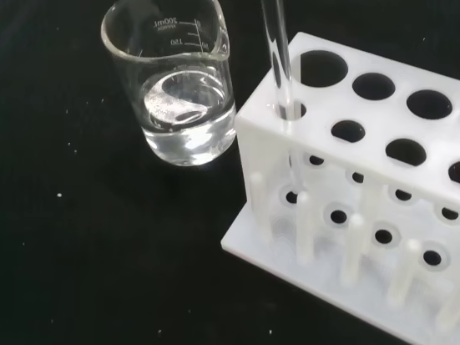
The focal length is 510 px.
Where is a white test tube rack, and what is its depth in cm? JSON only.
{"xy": [416, 187], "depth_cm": 22.3}
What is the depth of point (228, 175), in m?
0.336
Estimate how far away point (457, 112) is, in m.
0.243
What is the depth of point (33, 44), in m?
0.428
